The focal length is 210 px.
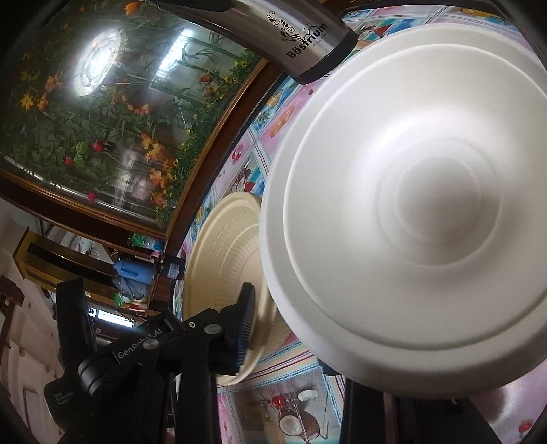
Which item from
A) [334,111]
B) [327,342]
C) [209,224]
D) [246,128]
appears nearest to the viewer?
[327,342]

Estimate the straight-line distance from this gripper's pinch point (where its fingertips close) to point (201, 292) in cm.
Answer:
10.6

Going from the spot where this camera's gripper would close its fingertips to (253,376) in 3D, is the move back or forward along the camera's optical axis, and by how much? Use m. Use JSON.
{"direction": "forward", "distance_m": 0.022}

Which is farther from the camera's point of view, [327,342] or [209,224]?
[209,224]

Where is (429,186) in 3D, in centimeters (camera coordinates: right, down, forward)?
(7.7, -2.5, 8.6)

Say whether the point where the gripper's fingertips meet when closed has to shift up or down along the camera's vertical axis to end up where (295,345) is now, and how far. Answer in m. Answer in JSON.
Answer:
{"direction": "down", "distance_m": 0.038}

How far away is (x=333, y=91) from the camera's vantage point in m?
0.097

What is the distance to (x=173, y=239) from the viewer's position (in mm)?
1333

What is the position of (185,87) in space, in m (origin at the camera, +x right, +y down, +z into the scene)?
(-0.480, -0.757, 0.805)

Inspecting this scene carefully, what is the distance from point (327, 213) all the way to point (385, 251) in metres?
0.034

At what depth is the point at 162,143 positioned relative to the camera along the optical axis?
953 mm

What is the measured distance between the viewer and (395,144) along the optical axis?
97 millimetres

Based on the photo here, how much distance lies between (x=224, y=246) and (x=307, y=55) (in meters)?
0.248

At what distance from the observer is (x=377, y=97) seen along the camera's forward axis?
0.088m

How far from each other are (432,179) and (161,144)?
122.4 centimetres

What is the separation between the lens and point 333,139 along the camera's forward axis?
0.344 feet

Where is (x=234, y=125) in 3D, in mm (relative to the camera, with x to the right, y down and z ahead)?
(-226, -550, 935)

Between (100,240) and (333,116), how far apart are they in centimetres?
172.4

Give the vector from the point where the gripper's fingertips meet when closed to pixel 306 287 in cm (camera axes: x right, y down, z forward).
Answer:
(0.9, -1.8, -5.5)

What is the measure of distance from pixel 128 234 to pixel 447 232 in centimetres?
174.1

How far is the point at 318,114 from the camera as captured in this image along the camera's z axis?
10.4cm

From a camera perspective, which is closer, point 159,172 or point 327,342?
point 327,342

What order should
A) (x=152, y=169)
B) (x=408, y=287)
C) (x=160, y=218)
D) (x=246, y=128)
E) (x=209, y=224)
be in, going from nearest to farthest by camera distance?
(x=408, y=287), (x=209, y=224), (x=246, y=128), (x=152, y=169), (x=160, y=218)

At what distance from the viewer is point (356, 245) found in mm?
96

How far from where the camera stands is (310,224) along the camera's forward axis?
0.315ft

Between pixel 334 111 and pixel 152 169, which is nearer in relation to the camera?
pixel 334 111

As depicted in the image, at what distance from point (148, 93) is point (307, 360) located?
1235 mm
